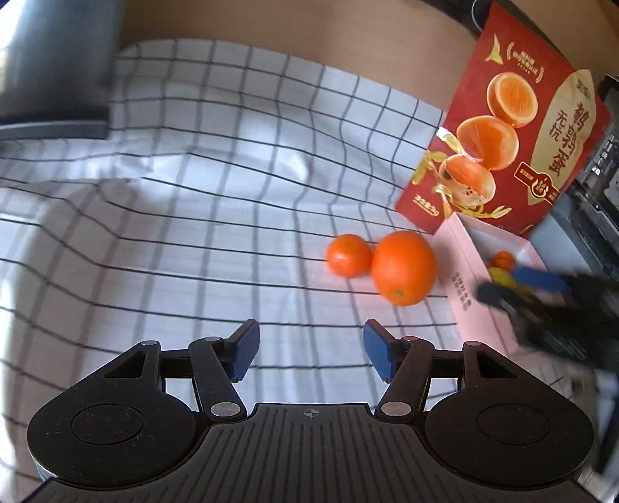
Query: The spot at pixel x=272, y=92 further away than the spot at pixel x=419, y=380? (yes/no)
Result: yes
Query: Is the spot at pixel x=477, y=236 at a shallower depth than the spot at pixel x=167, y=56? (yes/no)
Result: no
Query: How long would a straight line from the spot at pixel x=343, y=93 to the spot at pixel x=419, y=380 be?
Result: 36.8 centimetres
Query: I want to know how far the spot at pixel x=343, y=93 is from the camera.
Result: 34.0 centimetres
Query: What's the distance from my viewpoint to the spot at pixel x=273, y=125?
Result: 31.1 centimetres
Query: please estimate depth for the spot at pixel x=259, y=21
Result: 26.0 centimetres
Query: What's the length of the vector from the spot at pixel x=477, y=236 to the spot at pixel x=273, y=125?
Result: 32.3 centimetres
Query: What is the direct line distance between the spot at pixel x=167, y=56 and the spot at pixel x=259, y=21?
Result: 12.2 centimetres
